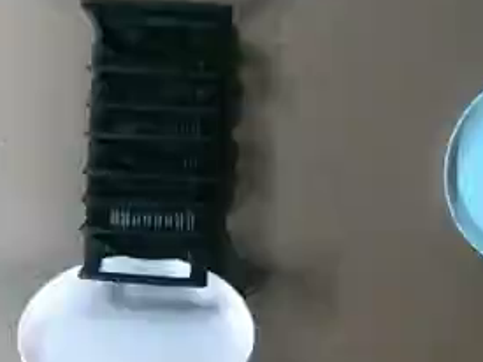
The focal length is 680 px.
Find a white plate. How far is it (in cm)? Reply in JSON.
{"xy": [136, 355], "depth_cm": 54.5}
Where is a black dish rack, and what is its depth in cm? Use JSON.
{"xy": [162, 150], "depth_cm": 57.8}
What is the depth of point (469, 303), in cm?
63.2
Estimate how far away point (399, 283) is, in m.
0.630
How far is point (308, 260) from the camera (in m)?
0.628
